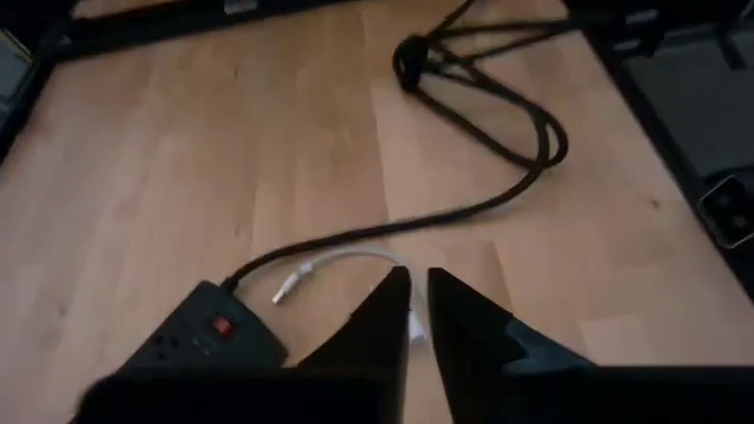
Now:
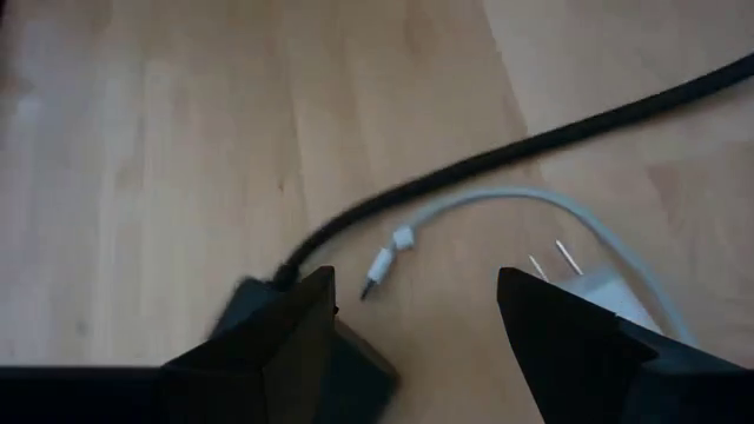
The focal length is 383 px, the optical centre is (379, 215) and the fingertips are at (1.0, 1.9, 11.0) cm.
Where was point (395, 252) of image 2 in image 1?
[300, 277]
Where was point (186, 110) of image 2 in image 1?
[181, 169]
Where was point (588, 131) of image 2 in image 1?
[417, 224]
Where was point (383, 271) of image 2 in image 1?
[290, 286]
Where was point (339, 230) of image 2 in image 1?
[269, 261]
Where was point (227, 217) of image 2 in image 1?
[196, 244]
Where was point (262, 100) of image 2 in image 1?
[235, 173]
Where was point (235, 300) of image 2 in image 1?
[193, 294]
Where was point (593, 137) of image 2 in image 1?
[421, 228]
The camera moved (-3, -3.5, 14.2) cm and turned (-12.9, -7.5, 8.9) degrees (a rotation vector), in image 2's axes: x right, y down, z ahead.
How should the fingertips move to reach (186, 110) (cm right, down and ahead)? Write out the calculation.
Same point in image 1: (181, 169)
Lens distortion: small
With the camera's turn undone = (181, 169) rotated by (12.9, 7.5, -8.9) degrees = (223, 111)
Disparity in x = 223 - 186 = 37 px
Pixels from centre = 223 - 379 = -156 px
Depth = (focal length * move right - pixels from centre * move ahead) / disparity = (383 * (-3) - (-156) * 14.2) / 37 = (-1149 - (-2215.2)) / 37 = 1066.2 / 37 = 28.8 cm
Right of the camera: about -14.6 cm
Down from the camera: about -8.0 cm
Offset = (right, down, depth) - fingertips = (-14.6, -8.0, 28.8) - (1.0, 1.9, 11.0) = (-15.6, -9.9, 17.8) cm
Would closing now pinch that exact spot? no
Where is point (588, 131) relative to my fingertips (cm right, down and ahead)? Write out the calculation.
Same point in image 1: (417, 224)
Lens distortion: small
With the camera's turn undone = (417, 224) rotated by (12.9, 7.5, -8.9) degrees = (464, 126)
Disparity in x = 464 - 588 = -124 px
Pixels from centre = 464 - 379 = 85 px
Depth = (focal length * move right - pixels from centre * move ahead) / disparity = (383 * (-3) - 85 * 14.2) / (-124) = (-1149 - 1207) / (-124) = -2356 / (-124) = 19.0 cm
Right of the camera = (x - centre x) * depth / focal length = (588 - 379) * 19.0 / 383 = 10.4 cm
Down from the camera = (y - centre y) * depth / focal length = (131 - 215) * 19.0 / 383 = -4.2 cm
Offset = (right, down, depth) - fingertips = (10.4, -4.2, 19.0) - (1.0, 1.9, 11.0) = (9.4, -6.1, 8.0) cm
Would closing now pinch that exact spot? no
